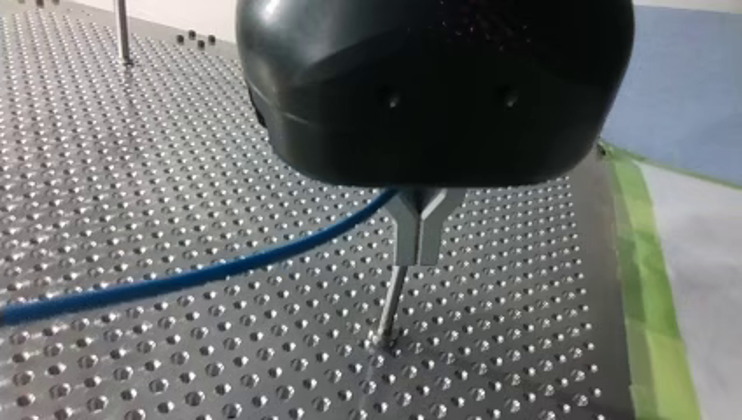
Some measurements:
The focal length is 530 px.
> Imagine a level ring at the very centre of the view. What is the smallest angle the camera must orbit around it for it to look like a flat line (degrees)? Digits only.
32
